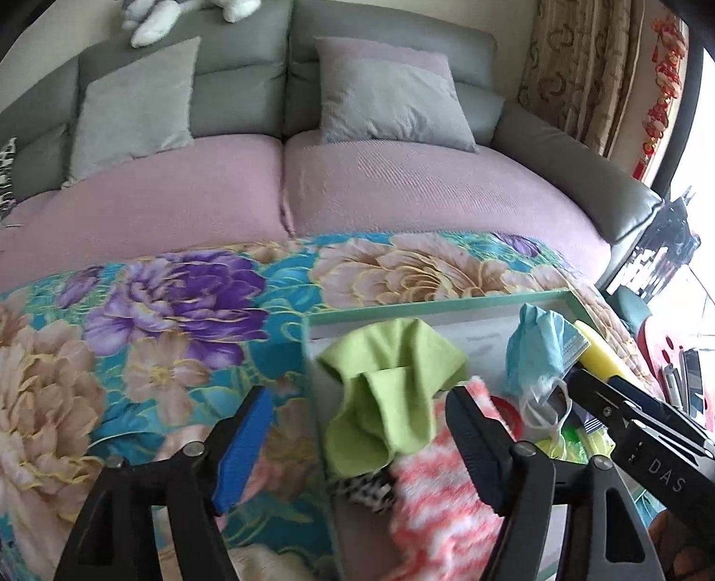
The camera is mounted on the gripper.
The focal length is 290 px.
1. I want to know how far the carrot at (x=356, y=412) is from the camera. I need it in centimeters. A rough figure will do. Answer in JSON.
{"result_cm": null}
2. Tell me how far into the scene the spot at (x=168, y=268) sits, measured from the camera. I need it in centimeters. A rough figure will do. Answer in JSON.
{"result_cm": 27}
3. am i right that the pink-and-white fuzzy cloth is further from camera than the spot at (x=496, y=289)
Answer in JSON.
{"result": false}
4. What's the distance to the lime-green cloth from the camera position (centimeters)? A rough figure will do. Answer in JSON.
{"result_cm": 15}
